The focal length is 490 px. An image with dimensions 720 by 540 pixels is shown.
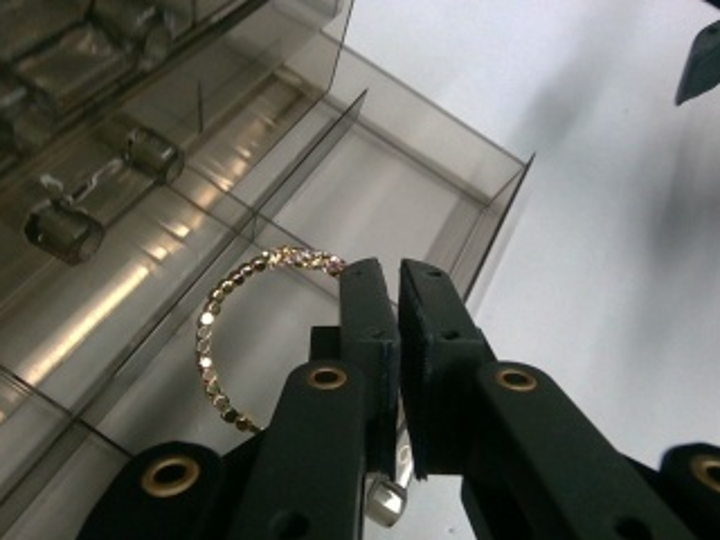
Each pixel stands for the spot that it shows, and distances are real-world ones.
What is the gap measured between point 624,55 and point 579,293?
0.173 m

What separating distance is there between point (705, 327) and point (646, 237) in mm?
44

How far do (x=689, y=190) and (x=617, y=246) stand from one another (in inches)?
2.61

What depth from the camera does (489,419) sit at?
65 mm

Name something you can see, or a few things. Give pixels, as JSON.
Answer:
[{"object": "gold beaded bracelet", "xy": [223, 327]}]

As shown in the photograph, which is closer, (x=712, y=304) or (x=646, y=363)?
(x=646, y=363)

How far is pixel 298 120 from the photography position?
19.4 centimetres

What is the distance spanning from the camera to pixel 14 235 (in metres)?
0.089

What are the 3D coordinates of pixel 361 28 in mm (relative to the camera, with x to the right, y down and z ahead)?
(0, -115, 232)

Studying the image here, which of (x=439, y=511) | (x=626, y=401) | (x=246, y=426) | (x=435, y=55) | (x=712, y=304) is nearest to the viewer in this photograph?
(x=246, y=426)

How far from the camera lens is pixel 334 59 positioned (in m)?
0.184

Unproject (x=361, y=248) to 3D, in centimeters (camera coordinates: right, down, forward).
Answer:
(0.0, -0.8, 17.6)

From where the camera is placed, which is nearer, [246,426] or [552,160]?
[246,426]

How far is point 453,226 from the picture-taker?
192mm

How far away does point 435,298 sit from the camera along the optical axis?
0.281ft

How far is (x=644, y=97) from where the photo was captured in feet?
0.880

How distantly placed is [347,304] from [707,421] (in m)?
0.170

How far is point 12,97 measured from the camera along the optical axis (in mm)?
63
